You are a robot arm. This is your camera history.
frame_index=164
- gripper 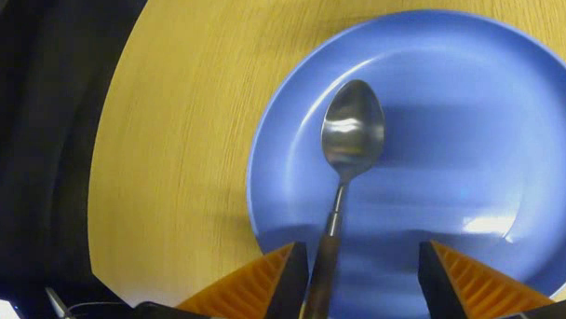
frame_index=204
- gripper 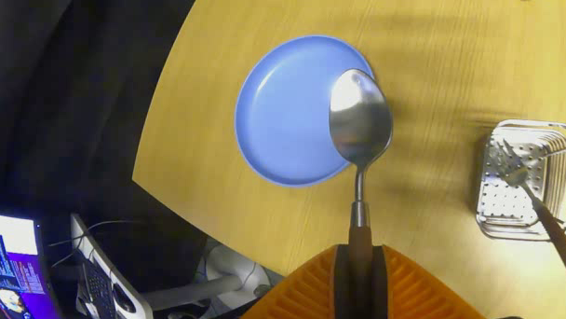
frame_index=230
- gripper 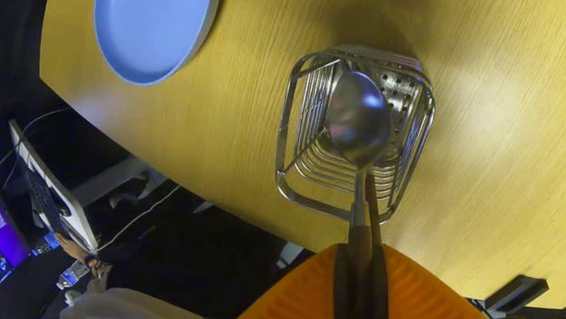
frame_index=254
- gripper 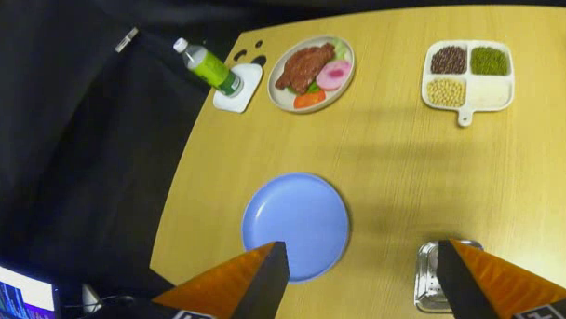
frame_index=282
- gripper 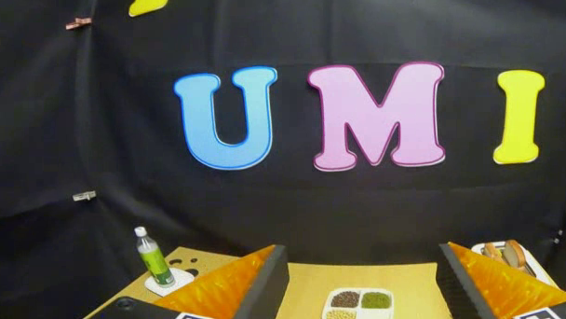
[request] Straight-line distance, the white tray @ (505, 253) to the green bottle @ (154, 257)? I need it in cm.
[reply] 82.5 cm
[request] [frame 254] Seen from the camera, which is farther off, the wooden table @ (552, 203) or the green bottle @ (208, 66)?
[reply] the green bottle
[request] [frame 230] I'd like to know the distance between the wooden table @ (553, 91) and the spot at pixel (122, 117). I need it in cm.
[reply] 49.2 cm
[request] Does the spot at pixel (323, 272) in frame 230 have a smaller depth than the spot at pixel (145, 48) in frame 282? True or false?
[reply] true
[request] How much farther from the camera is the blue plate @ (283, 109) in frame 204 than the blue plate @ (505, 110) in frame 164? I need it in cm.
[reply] 26.7 cm
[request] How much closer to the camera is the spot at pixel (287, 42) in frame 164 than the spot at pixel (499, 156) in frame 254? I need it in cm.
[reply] 14.1 cm
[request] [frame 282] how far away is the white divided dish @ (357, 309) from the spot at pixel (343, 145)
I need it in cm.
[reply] 47.6 cm
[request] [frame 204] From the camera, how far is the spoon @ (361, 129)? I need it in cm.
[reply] 16.1 cm
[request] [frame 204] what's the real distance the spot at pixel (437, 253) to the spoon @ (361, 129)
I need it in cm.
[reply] 20.7 cm
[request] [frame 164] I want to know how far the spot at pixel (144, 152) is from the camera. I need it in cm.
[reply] 28.6 cm
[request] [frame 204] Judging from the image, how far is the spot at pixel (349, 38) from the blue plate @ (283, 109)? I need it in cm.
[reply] 13.8 cm
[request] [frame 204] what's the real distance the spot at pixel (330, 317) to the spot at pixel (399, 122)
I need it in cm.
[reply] 27.3 cm
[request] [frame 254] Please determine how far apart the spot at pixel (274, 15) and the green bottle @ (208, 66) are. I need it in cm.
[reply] 28.4 cm
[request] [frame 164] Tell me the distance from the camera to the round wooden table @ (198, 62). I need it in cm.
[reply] 26.6 cm
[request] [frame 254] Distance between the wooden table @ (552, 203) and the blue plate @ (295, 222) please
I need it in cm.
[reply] 39.8 cm
